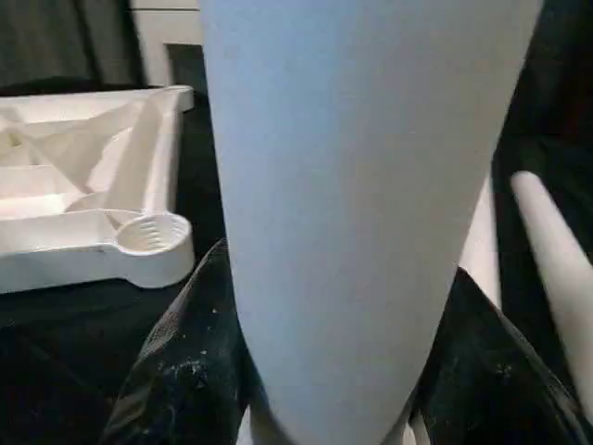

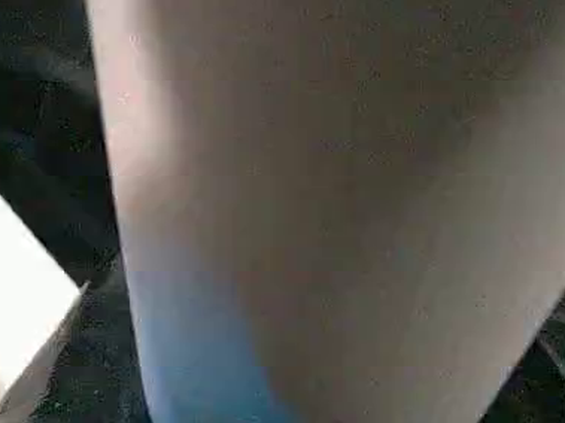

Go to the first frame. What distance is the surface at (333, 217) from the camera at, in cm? 5.0 cm or so.
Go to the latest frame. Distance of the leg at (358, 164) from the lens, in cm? Its depth is about 4.4 cm.
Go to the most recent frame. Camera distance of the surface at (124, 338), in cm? Approximately 7.2 cm.
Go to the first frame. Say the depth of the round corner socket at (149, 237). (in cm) Approximately 28.0 cm.
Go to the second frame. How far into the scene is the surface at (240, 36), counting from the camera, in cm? 4.0 cm from the camera.
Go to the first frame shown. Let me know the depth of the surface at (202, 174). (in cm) Estimated at 42.6 cm.
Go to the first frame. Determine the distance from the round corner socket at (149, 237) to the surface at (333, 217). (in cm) approx 25.8 cm
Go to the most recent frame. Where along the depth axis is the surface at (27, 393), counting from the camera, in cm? About 6.3 cm from the camera.
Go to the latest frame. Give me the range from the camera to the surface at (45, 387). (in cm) Maybe 6.3 cm.
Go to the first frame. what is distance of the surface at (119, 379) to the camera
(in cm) 20.0 cm, roughly.
